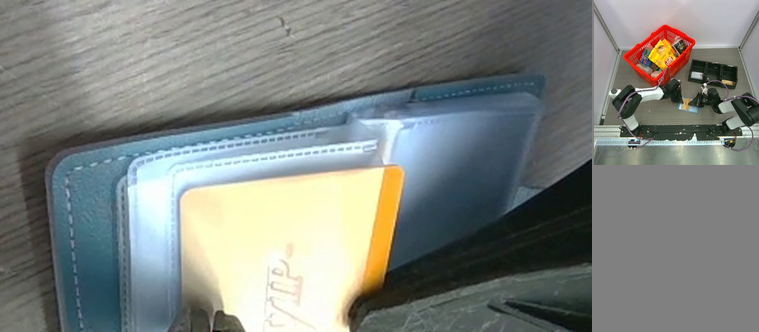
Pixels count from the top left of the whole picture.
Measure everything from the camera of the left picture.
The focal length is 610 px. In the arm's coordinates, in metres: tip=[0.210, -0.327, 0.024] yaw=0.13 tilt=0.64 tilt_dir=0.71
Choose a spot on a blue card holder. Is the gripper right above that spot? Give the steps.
Blue card holder: at (88, 263)
Spot straight below the gripper: (184, 300)
Error right in the picture ~ -0.025 m
Error up in the picture ~ 0.021 m
Picture right, in the arm's axes = (cos(yaw), sin(yaw)) = (cos(0.13), sin(0.13)) = (0.992, 0.130)
Picture up, in the arm's axes = (-sin(yaw), cos(yaw)) = (-0.130, 0.992)
Move = error right * picture right + error up * picture up = -0.025 * (0.992, 0.130) + 0.021 * (-0.130, 0.992) = (-0.028, 0.018) m
Target = tip + move = (0.210, -0.327) + (-0.028, 0.018) = (0.182, -0.309) m
Distance to move = sqrt((-0.028)**2 + 0.018**2) = 0.033 m
Lined up (within 0.02 m)? 0.033 >= 0.02, so no
